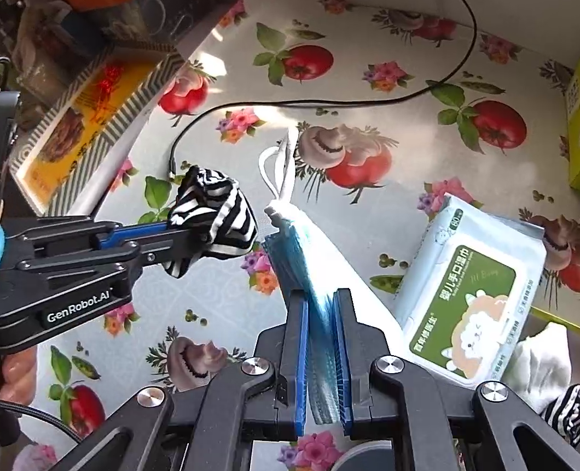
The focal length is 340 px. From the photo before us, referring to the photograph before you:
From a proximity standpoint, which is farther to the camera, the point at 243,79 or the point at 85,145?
the point at 85,145

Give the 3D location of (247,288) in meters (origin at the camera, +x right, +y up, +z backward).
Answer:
(-0.039, -0.048, -0.303)

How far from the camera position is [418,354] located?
18.6 cm

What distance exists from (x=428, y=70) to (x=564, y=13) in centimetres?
20.2

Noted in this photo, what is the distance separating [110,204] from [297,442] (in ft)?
1.115

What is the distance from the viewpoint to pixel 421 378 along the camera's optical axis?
73 millimetres

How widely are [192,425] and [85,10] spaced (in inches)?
26.09

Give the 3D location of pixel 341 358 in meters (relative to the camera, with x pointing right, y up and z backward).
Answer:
(0.013, -0.033, -0.085)

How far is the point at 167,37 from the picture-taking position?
0.480m

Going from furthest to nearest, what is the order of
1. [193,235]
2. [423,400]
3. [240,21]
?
1. [240,21]
2. [193,235]
3. [423,400]

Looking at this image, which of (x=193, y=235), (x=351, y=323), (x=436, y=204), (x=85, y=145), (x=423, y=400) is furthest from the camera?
(x=85, y=145)

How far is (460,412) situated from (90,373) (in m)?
0.384

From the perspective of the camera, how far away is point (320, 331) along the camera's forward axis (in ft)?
0.376

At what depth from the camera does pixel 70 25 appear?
43.2 cm

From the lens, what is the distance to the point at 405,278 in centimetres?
23.2

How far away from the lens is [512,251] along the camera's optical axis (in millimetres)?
196

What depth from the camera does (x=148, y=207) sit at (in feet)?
1.203

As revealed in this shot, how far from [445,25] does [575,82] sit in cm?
19.2

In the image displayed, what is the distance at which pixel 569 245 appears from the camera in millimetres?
235

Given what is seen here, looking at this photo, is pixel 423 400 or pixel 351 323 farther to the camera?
pixel 351 323

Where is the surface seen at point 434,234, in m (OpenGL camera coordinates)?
(0.101, 0.000, -0.223)

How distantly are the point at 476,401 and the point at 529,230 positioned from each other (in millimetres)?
217

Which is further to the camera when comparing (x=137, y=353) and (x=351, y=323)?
(x=137, y=353)
